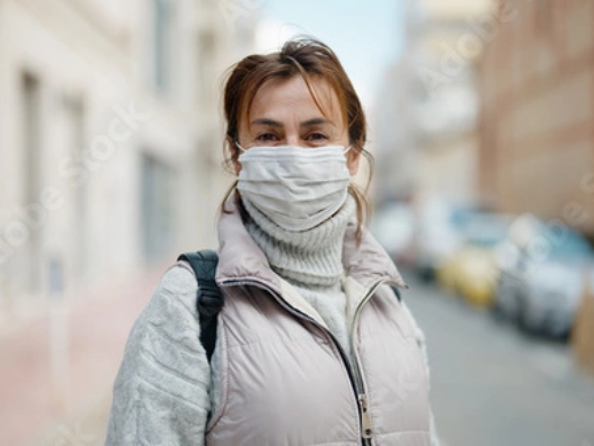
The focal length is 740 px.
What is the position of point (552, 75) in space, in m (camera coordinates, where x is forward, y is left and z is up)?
(15.64, -5.34, 3.08)

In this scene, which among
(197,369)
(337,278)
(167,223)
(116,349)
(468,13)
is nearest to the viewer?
(197,369)

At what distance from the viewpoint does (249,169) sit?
1.72 meters

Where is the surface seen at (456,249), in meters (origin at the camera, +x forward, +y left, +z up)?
(17.77, -3.81, -0.64)

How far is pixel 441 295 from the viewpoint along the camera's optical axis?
18009 mm

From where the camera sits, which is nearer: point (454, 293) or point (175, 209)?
point (454, 293)

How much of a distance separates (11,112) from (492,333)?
822cm

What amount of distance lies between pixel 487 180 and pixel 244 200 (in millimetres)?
29378

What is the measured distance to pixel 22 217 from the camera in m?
11.5

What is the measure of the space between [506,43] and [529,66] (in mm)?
3121

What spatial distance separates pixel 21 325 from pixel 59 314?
489 centimetres

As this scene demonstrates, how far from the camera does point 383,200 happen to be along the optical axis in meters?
79.9

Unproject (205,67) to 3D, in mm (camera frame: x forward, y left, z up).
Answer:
(33212, 4126, 6983)

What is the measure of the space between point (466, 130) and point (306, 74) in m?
38.3

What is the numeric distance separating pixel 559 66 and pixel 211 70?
21115 millimetres

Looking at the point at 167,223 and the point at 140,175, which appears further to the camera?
the point at 167,223

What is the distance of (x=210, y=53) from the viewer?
3359cm

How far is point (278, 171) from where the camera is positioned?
5.58ft

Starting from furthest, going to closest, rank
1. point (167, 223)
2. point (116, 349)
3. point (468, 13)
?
point (468, 13), point (167, 223), point (116, 349)

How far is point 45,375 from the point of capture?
7.72m

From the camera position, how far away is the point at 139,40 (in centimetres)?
1963

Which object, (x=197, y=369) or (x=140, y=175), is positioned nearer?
(x=197, y=369)

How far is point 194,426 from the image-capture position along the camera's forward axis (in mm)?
1510
